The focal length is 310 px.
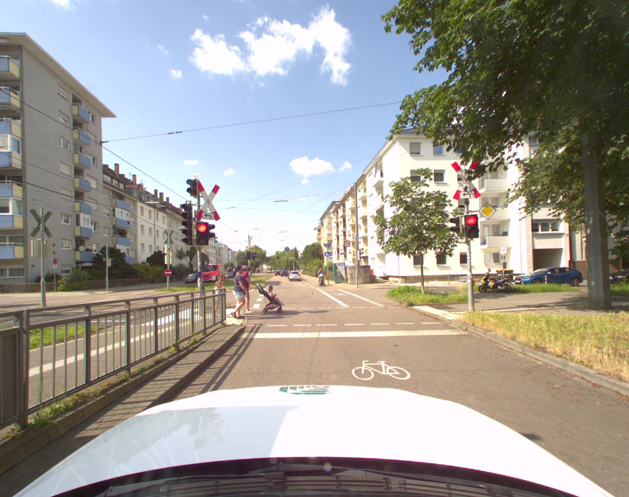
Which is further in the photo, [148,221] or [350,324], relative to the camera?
[148,221]

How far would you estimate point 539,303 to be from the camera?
11.1 metres

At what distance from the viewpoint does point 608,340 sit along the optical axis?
17.8ft

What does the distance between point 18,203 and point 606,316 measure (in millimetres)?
39480

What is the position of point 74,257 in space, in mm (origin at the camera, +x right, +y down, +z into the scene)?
(-26856, 1006, 33618)

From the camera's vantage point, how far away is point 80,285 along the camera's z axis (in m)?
28.1

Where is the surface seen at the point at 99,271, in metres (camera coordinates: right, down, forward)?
(-24.28, 2.61, 34.00)

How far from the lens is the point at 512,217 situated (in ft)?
103

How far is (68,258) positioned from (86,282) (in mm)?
6529

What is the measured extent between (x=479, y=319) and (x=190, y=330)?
6.43 metres

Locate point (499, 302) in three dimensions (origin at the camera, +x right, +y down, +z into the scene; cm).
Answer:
(705, 206, 1216)

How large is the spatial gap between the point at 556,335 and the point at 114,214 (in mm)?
51227

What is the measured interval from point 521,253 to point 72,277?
42.6m

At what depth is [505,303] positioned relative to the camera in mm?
11625

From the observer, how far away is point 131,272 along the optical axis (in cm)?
3842

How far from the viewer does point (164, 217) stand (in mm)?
64107

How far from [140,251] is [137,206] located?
7499 millimetres

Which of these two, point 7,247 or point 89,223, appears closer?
point 7,247

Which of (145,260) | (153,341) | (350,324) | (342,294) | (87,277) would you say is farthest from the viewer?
(145,260)

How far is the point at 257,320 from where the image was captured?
9.18 metres

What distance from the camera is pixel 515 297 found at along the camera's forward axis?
14.0m

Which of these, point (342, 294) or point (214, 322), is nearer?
point (214, 322)

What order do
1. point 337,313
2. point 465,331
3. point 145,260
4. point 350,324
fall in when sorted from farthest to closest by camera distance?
point 145,260, point 337,313, point 350,324, point 465,331
